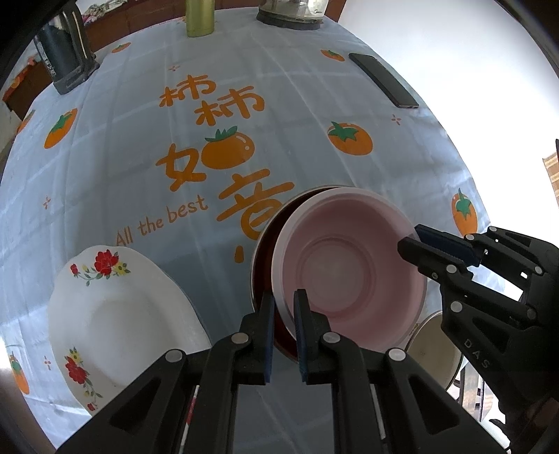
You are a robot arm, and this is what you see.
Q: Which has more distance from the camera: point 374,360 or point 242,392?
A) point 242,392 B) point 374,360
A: A
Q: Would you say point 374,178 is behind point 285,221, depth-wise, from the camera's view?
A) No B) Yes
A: B
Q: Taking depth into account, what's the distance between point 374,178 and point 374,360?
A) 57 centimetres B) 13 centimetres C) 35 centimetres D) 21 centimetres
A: D
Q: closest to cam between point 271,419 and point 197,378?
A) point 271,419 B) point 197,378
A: B
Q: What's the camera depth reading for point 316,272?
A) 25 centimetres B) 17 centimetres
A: B
